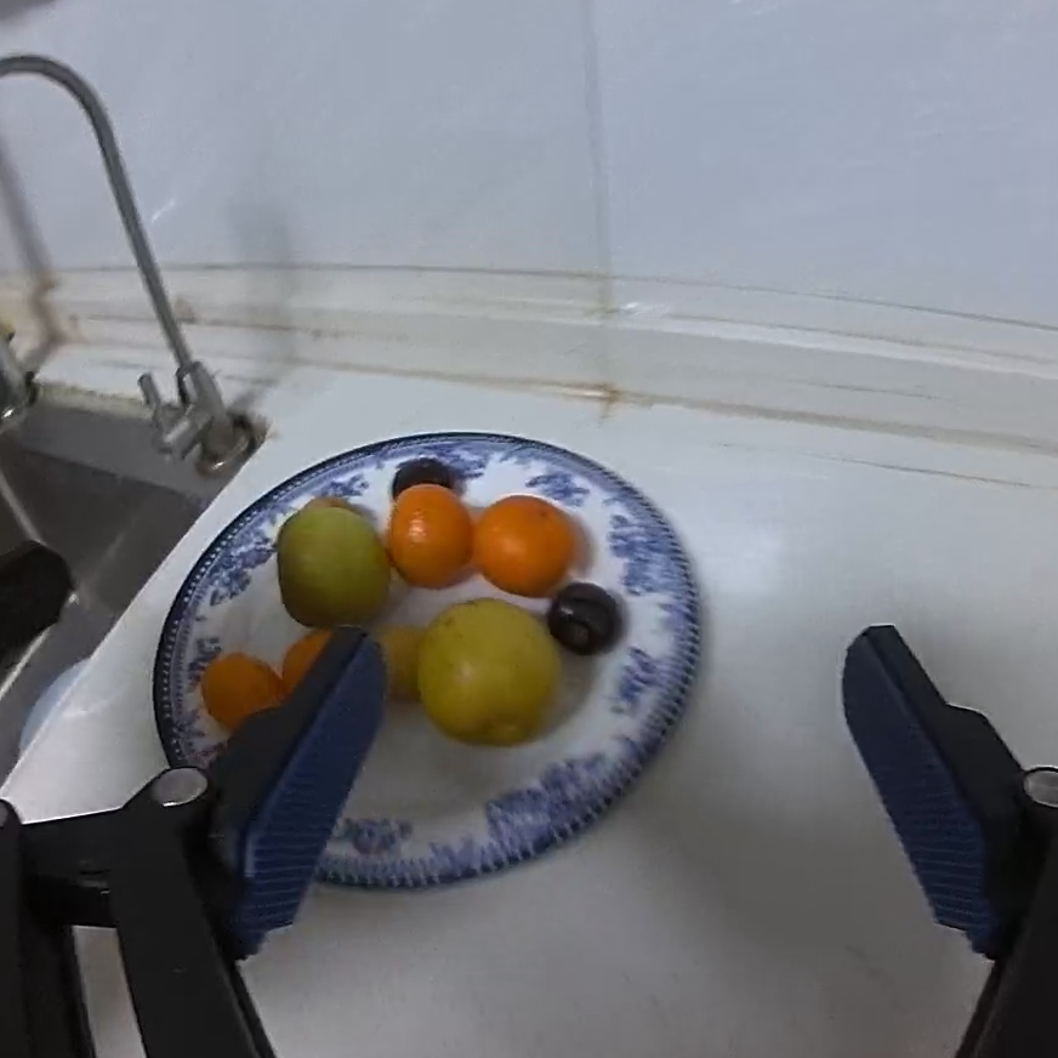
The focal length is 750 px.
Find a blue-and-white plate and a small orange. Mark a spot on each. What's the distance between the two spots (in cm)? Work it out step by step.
Blue-and-white plate: at (437, 813), depth: about 21.3 cm
Small orange: at (525, 539), depth: about 27.4 cm
Offset across the image: about 8.6 cm
Depth offset = 27.4 - 21.3 = 6.1 cm
Straight-line distance = sqrt(offset across the image^2 + depth offset^2) = sqrt(8.6^2 + 6.1^2) = 10.5 cm
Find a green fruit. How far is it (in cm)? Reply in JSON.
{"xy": [336, 572], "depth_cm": 26.0}
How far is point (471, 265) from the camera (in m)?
0.390
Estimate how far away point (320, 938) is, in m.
0.181
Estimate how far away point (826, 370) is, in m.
0.355
